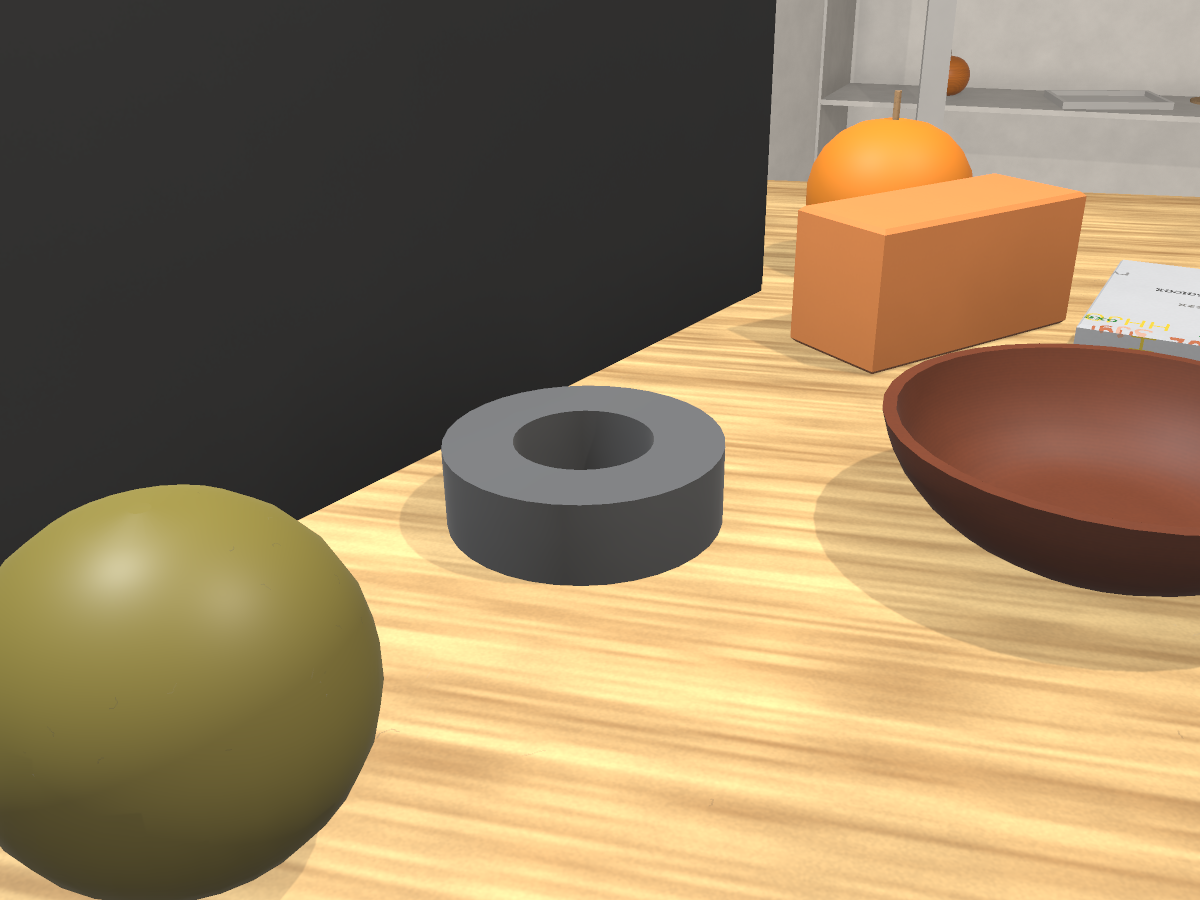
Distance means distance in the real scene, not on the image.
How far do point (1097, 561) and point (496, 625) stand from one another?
0.113 metres

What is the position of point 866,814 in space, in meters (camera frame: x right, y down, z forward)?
(0.041, 0.056, 0.174)

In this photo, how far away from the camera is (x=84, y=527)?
0.471 feet

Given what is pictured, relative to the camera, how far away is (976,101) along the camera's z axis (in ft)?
6.075

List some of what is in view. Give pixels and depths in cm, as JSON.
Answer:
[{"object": "bowl", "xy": [1062, 455], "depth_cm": 27.3}, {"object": "block", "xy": [933, 268], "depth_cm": 33.5}]

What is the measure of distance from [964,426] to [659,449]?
0.078 m

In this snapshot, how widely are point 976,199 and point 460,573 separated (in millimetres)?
213

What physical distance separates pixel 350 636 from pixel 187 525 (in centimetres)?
2.6

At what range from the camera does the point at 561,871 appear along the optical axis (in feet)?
0.538

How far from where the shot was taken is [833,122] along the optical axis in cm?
200.7

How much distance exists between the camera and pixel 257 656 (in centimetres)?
13.7

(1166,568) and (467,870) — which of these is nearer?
(467,870)

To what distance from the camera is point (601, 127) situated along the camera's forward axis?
31.6 cm

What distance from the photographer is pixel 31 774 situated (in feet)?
0.431

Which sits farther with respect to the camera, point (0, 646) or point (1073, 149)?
point (1073, 149)

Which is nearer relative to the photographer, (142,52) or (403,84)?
(142,52)

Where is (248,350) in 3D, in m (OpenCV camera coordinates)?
(-0.074, -0.021, 0.238)

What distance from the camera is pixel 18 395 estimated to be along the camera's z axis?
0.201m
